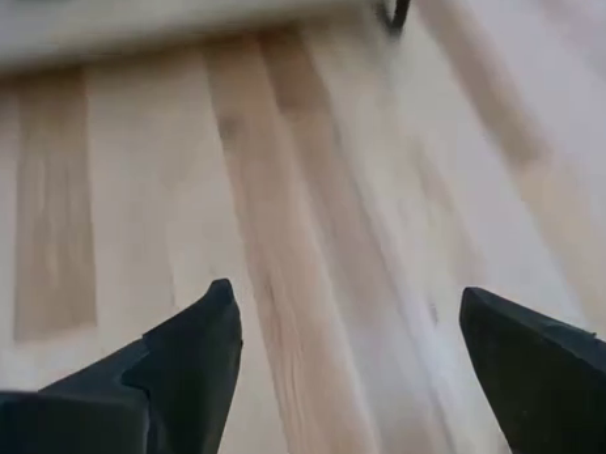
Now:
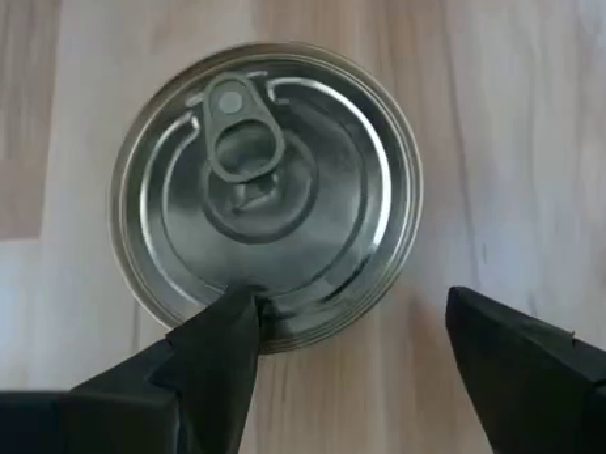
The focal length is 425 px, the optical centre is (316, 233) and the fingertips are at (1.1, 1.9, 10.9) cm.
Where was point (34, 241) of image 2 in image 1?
[92, 328]
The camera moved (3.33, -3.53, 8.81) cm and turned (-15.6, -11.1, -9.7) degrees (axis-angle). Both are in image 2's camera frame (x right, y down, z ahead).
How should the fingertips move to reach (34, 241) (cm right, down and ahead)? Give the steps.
Match in image 1: (92, 328)
Lens distortion: small
Without the rotation = (92, 328) rotated by (15.6, 11.1, 9.7) degrees = (188, 179)
Disparity in x = 188 − 34 = 154 px
Pixels from centre = 188 − 316 = -128 px
Depth = (focal length × move right − pixels from centre × move ahead) / disparity = (425 × 3.33 − (-128) × 8.81) / 154 = (1415.25 − (-1127.68)) / 154 = 2542.93 / 154 = 16.5 cm
Right of the camera = (x − centre x) × depth / focal length = (34 − 316) × 16.5 / 425 = -10.9 cm
Down from the camera = (y − centre y) × depth / focal length = (241 − 233) × 16.5 / 425 = 0.3 cm
Offset = (right, down, depth) − fingertips = (-10.9, 0.3, 16.5) − (1.1, 1.9, 10.9) = (-12.0, -1.6, 5.6) cm
Is that point where the fingertips would close? no
